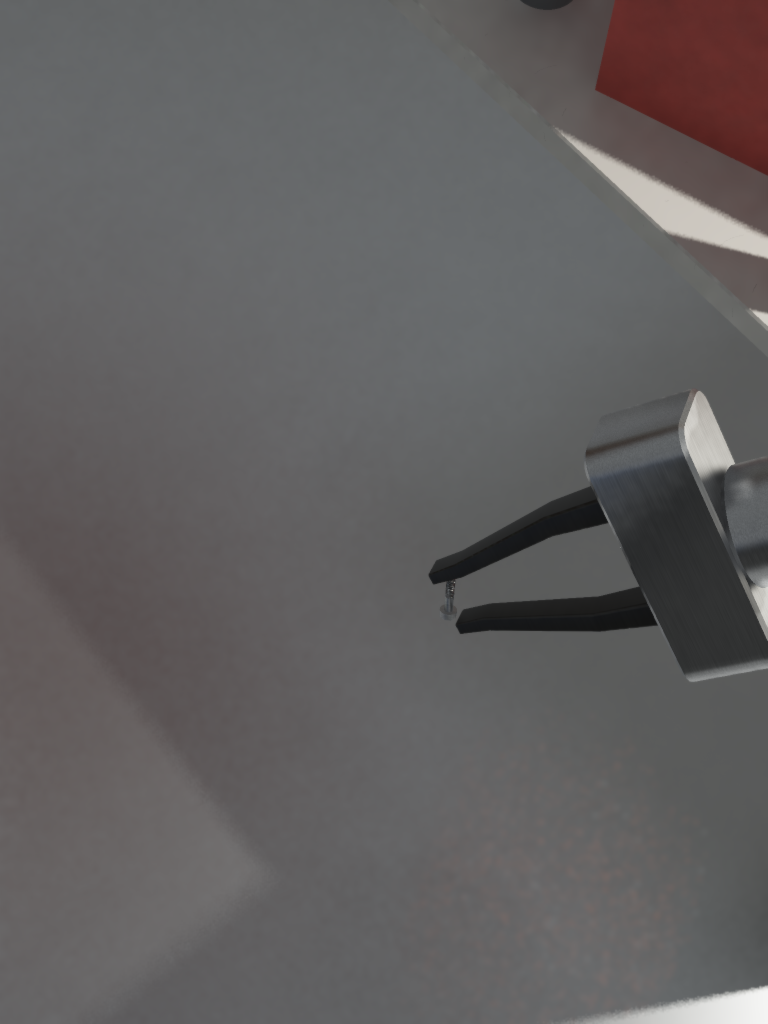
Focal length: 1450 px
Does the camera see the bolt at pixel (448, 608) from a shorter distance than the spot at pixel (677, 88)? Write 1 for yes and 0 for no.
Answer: 1
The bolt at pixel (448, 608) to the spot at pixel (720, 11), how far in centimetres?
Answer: 52.8 cm
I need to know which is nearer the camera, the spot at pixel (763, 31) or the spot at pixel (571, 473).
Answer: the spot at pixel (763, 31)
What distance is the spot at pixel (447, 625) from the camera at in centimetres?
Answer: 168.7 cm
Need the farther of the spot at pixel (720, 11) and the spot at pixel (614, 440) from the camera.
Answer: the spot at pixel (720, 11)
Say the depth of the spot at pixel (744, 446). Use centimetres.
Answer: 179.2 cm
